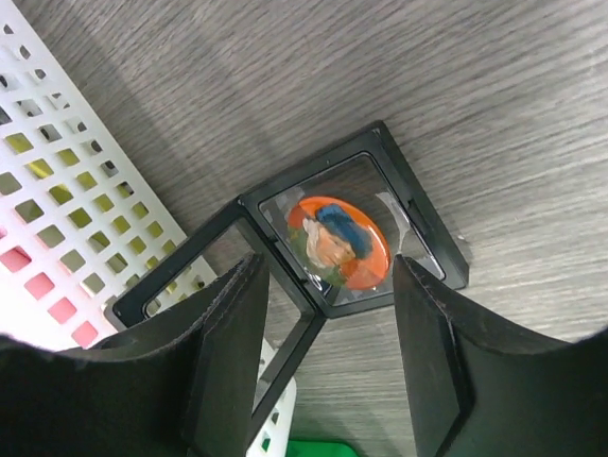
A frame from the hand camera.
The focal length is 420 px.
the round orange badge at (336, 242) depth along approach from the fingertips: 8 mm.
